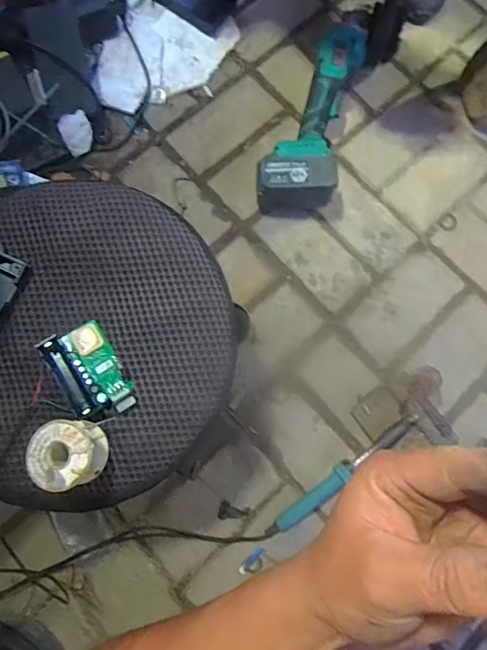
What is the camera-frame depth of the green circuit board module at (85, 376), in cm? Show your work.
Opposite edges: (70, 330), (121, 413)
Physical span parallel to the image plane ≈ 9.2 cm
Span in pixels = √((121 - 70)² + (413 - 330)²) = 97 px
Focal length ≈ 470 px
Depth = focal length · physical span / span in pixels = 470 · 9.2 / 97 = 44.6 cm
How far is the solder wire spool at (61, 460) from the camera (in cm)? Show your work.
Opposite edges: (25, 456), (109, 456)
Physical span parallel to the image plane ≈ 7.3 cm
Span in pixels = 109 - 25 = 84 px
Depth = focal length · physical span / span in pixels = 470 · 7.3 / 84 = 40.8 cm
